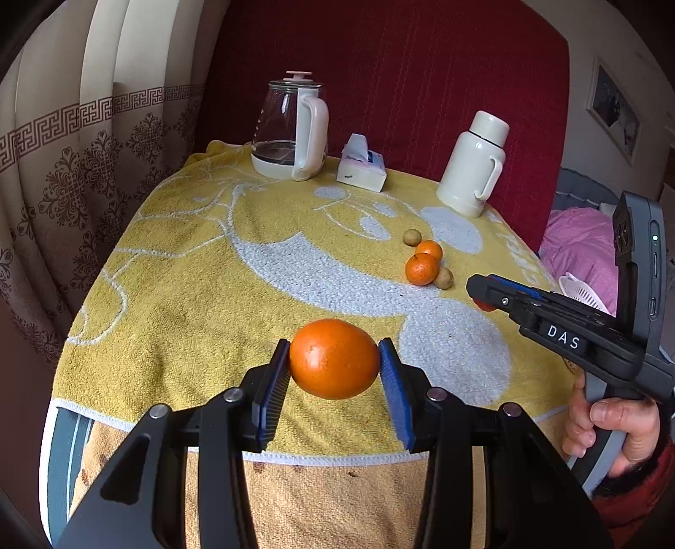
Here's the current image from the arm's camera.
Carrying the orange near (333, 357) to the yellow towel near (228, 258) means a horizontal move to the left in the frame.
Judged by distance to the camera, the yellow towel near (228, 258) versus the orange near (333, 357) is farther.
Toward the orange near (333, 357), the yellow towel near (228, 258) must move in the image in this vertical direction: down.
